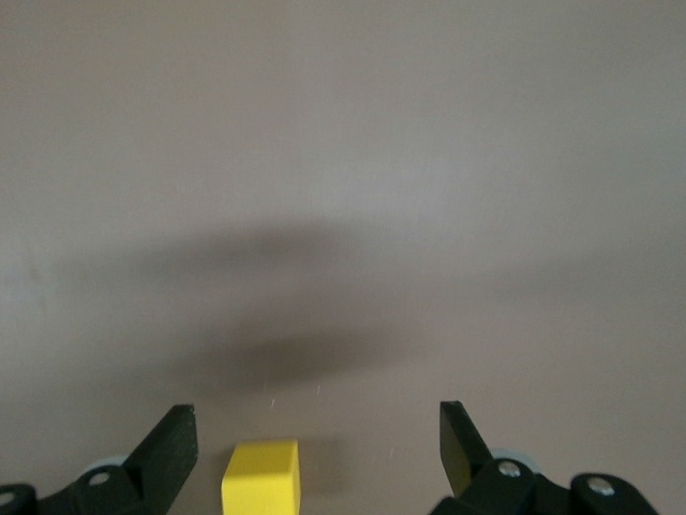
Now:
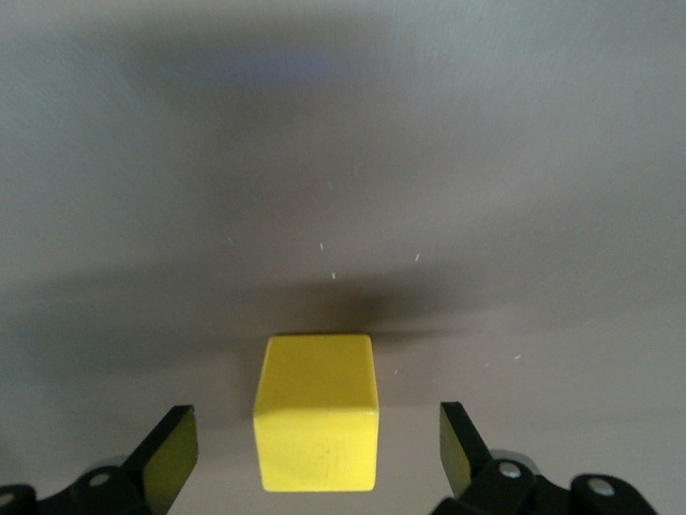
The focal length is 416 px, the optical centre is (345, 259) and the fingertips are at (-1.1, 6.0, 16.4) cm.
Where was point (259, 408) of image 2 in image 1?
[226, 479]
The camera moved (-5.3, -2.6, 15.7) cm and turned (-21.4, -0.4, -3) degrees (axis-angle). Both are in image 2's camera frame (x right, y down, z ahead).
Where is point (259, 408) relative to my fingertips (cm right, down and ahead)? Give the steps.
Match in image 1: (226, 479)
Lens distortion: small
Without the rotation = (226, 479) rotated by (21.4, 0.4, 3) degrees = (236, 301)
Parallax in y = 301 - 408 = -107 px
Pixels from centre = 301 - 259 = 42 px
Depth = (focal length * move down - pixels from centre * move ahead) / parallax = (416 * (-2.6) - 42 * 15.7) / (-107) = (-1081.6 - 659.4) / (-107) = -1741 / (-107) = 16.3 cm
Right of the camera = (x - centre x) * depth / focal length = (259 - 345) * 16.3 / 416 = -3.4 cm
Down from the camera = (y - centre y) * depth / focal length = (408 - 259) * 16.3 / 416 = 5.8 cm
From the fingertips = (right, down, depth) - fingertips = (-3.4, 5.8, 16.3) - (-1.1, 6.0, 16.4) = (-2.3, -0.2, -0.1) cm
Between the fingers? maybe
